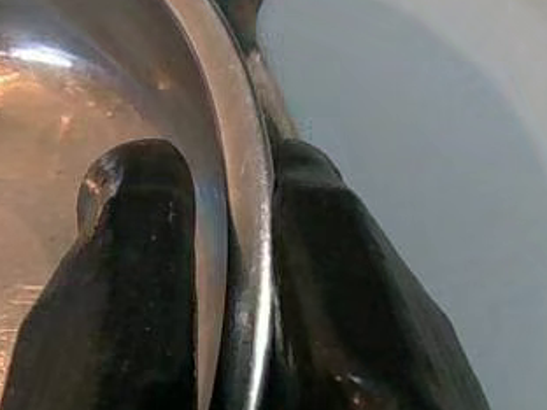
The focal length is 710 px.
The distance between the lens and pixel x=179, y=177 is 3.2 inches.
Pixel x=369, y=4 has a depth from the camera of 5.3 inches.
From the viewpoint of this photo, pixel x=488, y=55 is 4.8 inches away.
